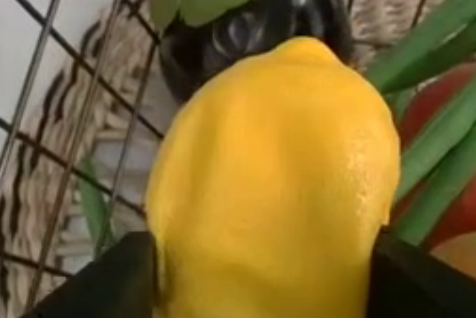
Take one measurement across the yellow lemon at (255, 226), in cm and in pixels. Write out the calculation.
Physical span ≈ 3.8 cm
Edges: (146, 203), (372, 251)
Apparent span = sqrt((372 - 146)^2 + (251 - 203)^2) = 231 px
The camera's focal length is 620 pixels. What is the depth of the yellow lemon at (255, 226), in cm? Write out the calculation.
Distance from the camera = focal length * physical span / apparent span = 620 * 3.8 / 231 = 10.2 cm
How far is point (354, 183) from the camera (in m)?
0.10
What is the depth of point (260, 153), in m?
0.10
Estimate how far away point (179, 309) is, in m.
0.10
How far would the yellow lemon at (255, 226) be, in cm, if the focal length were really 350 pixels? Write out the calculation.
Distance from the camera = focal length * physical span / apparent span = 350 * 3.8 / 231 = 5.8 cm
